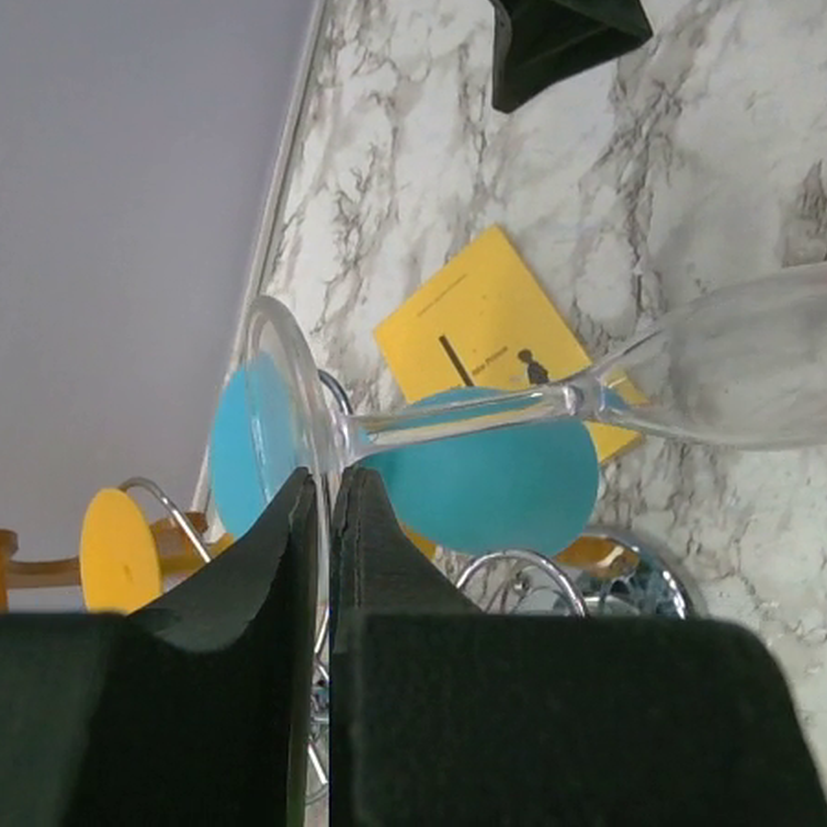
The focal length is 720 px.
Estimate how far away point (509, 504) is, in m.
0.321
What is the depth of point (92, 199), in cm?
65.7
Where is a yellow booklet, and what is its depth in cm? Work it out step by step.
Location: (478, 326)
Edges: (403, 390), (545, 292)
Size in the image = √((545 − 403)² + (390 − 292)²) = 173 px
Real size ≈ 14.6 cm
Depth = focal length × real size ÷ size in the image = 720 × 14.6 ÷ 173 = 60.8 cm
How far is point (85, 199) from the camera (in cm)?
65.2
